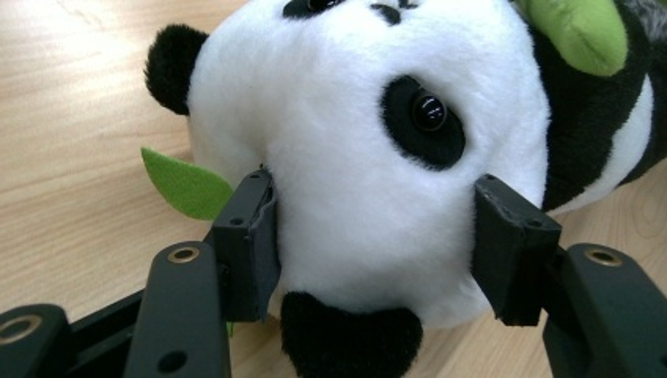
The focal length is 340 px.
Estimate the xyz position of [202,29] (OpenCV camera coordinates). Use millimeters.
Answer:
(-86, -105, 222)

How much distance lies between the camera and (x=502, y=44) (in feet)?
0.319

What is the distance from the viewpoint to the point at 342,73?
0.298 feet

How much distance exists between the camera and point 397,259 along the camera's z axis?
95mm

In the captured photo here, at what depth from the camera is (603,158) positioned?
4.53 inches

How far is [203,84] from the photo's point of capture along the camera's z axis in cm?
12.1

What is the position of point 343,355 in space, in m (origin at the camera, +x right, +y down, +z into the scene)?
(0.003, 0.045, 0.093)

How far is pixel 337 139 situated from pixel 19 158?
137 mm

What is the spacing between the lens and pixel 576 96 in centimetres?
10.7

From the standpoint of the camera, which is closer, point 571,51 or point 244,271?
point 244,271

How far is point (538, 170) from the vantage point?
11.1 cm

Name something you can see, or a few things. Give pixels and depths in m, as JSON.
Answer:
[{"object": "glossy plastic eye", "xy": [430, 112], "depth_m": 0.095}]

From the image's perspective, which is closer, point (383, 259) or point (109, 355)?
point (109, 355)

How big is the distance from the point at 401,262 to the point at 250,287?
0.043m

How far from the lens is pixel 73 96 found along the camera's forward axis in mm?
163

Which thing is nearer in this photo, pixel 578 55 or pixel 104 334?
pixel 104 334

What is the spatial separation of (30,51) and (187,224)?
127mm
